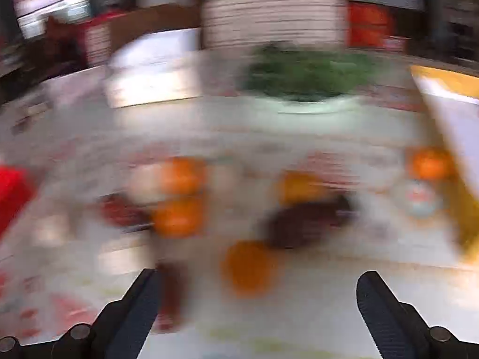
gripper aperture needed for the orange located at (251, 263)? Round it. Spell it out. four centimetres
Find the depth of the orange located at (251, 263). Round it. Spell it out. twenty centimetres
